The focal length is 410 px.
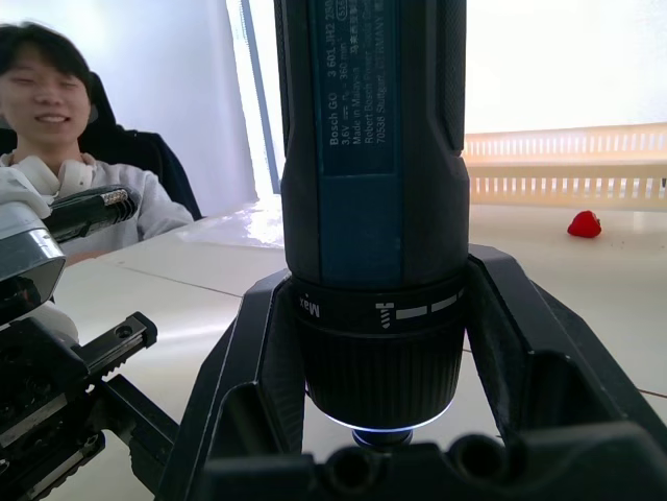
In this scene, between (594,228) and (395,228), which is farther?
(594,228)

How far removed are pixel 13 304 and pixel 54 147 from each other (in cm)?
90.4

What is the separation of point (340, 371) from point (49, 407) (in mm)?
102

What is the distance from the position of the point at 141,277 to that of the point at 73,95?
0.573 meters

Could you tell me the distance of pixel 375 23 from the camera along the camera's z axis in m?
0.063

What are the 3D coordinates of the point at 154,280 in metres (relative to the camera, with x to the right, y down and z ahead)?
(-0.215, 0.038, 0.485)

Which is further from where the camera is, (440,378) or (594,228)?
(594,228)

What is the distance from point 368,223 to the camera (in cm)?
7.0

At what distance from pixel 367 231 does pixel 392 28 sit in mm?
32

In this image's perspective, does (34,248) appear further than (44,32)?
No

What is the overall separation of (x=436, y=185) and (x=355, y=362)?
36mm

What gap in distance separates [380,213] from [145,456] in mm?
106

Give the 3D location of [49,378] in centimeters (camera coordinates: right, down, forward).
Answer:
(-8.9, 4.0, 12.5)

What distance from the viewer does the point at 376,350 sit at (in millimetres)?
76

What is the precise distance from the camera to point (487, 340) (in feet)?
0.235

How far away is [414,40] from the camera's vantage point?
63 millimetres

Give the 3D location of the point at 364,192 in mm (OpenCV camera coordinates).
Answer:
(5, -9, 69)

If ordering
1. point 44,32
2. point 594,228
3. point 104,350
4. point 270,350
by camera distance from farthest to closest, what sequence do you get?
point 44,32 → point 594,228 → point 104,350 → point 270,350

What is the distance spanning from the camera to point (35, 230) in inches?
4.13

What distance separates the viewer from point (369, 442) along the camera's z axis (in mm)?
89

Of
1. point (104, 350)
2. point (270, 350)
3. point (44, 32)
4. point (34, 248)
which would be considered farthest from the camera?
point (44, 32)

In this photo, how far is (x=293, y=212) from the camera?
0.075 meters

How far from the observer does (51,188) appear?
2.750 ft
